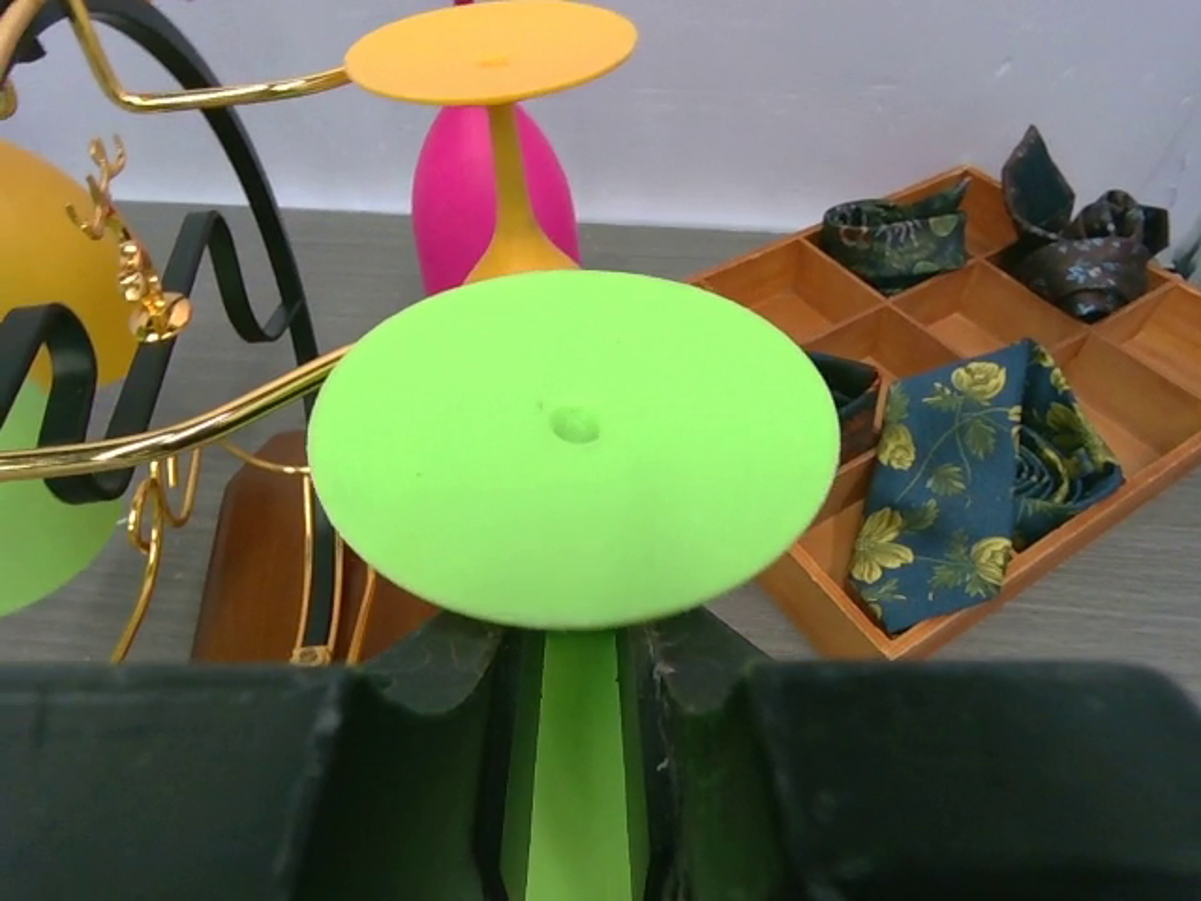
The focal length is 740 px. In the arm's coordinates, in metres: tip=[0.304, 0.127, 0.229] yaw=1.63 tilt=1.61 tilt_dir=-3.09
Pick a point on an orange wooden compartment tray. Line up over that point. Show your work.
Orange wooden compartment tray: pixel (1132, 366)
Where the gripper would land: (579, 547)
Error right in the image ≈ 0.312 m
Error up in the image ≈ 0.236 m
Image right, in the arm's axes = (cos(yaw), sin(yaw)) = (cos(1.63), sin(1.63)) = (-0.059, 0.998)
Image up, in the arm's axes = (-sin(yaw), cos(yaw)) = (-0.998, -0.059)
Move = error right × image right + error up × image up = 0.312 × (-0.059, 0.998) + 0.236 × (-0.998, -0.059) = (-0.254, 0.297) m
New position = tip + move = (0.304, 0.127) + (-0.254, 0.297) = (0.050, 0.424) m
Length of the move = √((-0.254)² + 0.297²) = 0.391 m
Lined up before the move (within 0.02 m)? 0.391 ≥ 0.02, so no
